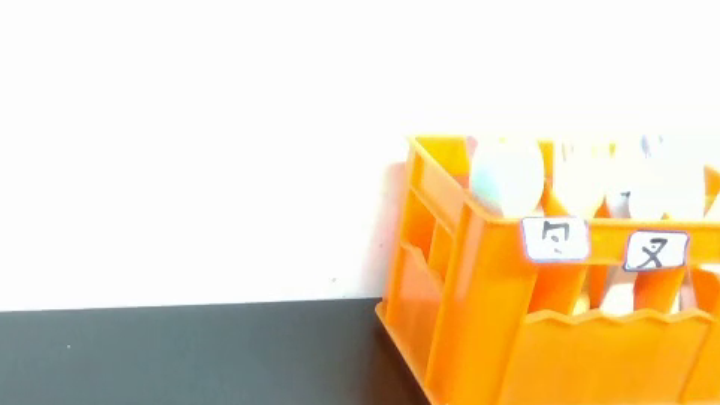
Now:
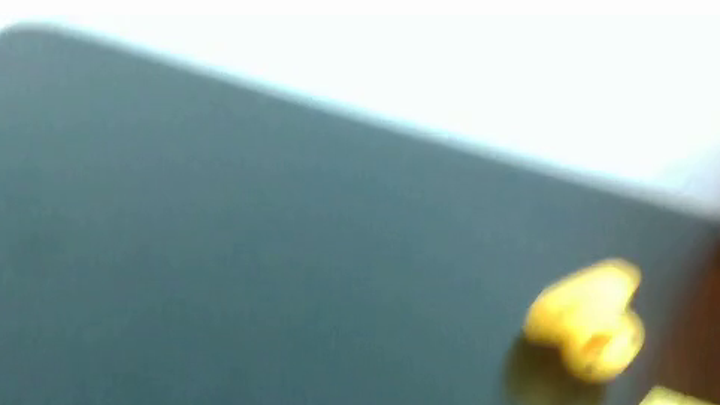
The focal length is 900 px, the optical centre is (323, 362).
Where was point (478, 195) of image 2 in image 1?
[144, 368]
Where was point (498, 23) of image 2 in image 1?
[108, 206]
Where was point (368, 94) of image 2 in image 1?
[11, 299]
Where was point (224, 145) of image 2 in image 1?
out of view
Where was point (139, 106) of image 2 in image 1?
out of view
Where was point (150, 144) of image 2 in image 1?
out of view
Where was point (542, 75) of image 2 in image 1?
[168, 236]
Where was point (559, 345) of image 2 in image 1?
out of view
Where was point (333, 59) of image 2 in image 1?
out of view
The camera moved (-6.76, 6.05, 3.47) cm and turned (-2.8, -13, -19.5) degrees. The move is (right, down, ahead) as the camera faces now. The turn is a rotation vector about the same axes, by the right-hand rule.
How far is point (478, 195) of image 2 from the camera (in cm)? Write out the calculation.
Same point in image 1: (144, 368)
Lens distortion: small
Without the rotation = (144, 368) rotated by (2.8, 13, 19.5) degrees = (362, 300)
Disparity in x = 362 − 478 = -116 px
Pixels from centre = 362 − 323 = 39 px
Depth = (focal length × move right − pixels from centre × move ahead) / disparity = (900 × (-6.76) − 39 × 3.47) / (-116) = (-6084 − 135.33) / (-116) = -6219.33 / (-116) = 53.6 cm
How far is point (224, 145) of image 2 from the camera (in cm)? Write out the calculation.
Same point in image 1: out of view, so can't triangulate
Depth ≈ 49.6 cm
